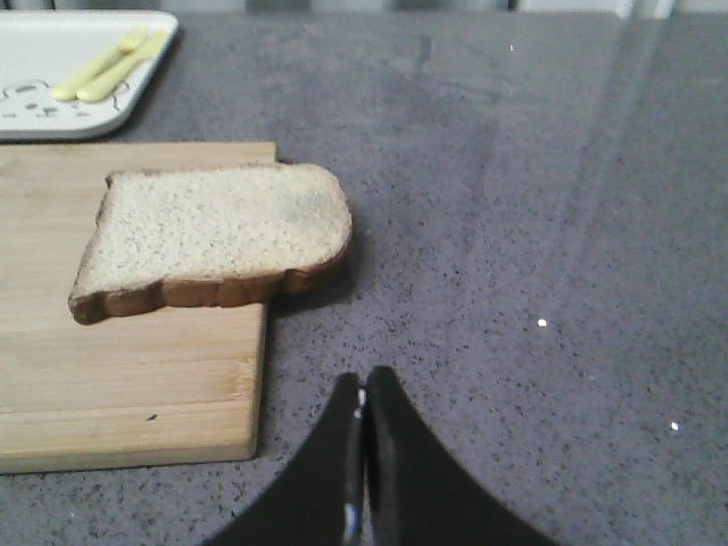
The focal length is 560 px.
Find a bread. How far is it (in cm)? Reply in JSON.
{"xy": [233, 236], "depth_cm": 29.6}
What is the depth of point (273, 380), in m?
0.267
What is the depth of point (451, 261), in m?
0.334
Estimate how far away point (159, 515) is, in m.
0.219
